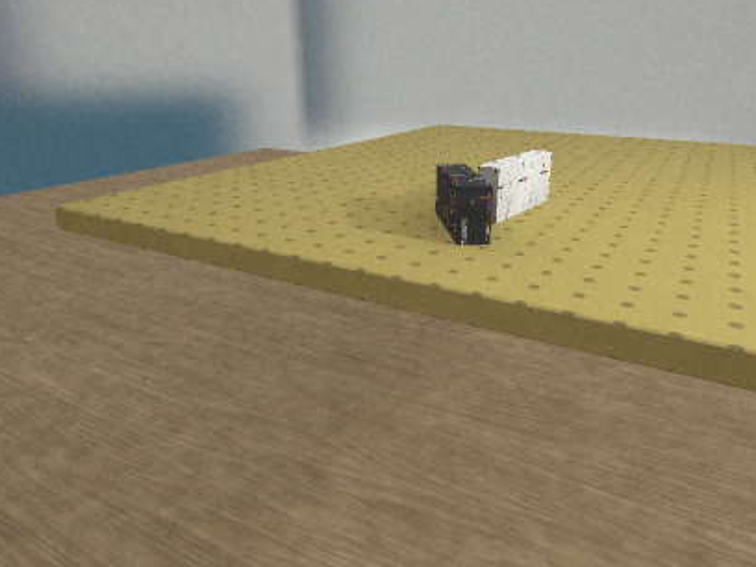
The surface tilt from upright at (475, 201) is 0 deg.
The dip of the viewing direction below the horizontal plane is 22 deg.
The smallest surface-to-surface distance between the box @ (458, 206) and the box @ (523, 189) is 0.007 m.
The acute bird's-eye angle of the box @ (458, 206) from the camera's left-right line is 86 deg.
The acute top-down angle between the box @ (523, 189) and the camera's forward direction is 40 deg.
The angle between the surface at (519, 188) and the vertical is 0 deg.
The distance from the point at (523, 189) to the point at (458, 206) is 0.158 m.
